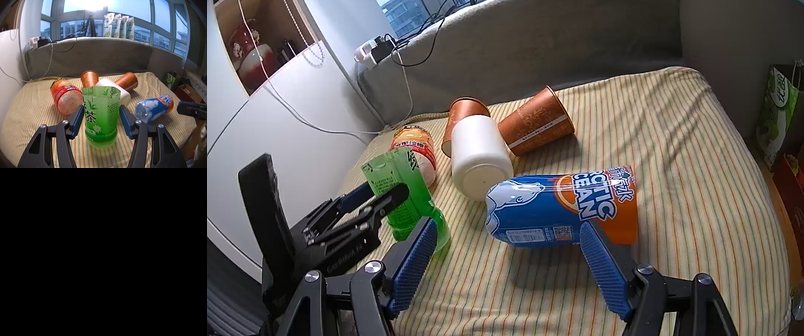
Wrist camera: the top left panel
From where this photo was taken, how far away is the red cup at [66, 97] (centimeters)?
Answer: 17.6
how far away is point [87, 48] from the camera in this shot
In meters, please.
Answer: 0.365
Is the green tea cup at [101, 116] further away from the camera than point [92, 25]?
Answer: no
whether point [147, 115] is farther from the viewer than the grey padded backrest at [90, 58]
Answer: no
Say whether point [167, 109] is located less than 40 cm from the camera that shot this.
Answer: yes
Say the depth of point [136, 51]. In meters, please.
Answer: 0.414
